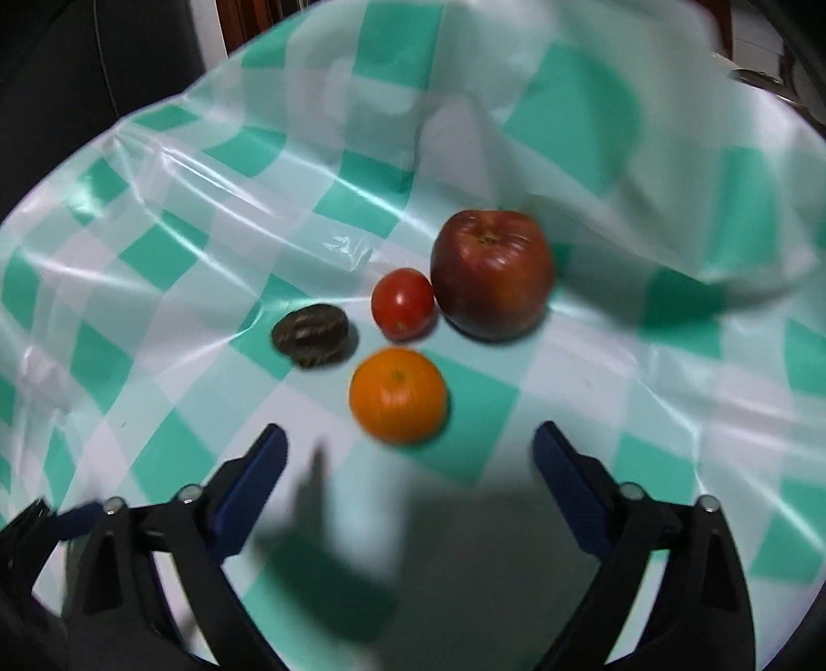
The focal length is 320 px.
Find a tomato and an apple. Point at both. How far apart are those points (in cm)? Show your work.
Tomato: at (403, 305), depth: about 15.7 cm
Apple: at (491, 273), depth: about 13.5 cm
Gap across the image: about 4.1 cm
Depth gap = 15.7 - 13.5 = 2.2 cm
Total distance = sqrt(gap across the image^2 + depth gap^2) = sqrt(4.1^2 + 2.2^2) = 4.7 cm
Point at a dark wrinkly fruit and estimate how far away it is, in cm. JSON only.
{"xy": [314, 335], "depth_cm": 15.0}
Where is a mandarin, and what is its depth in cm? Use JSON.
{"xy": [397, 394], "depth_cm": 12.1}
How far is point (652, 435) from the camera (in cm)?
12.4
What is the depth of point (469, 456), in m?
0.133
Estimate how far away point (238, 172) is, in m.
0.182
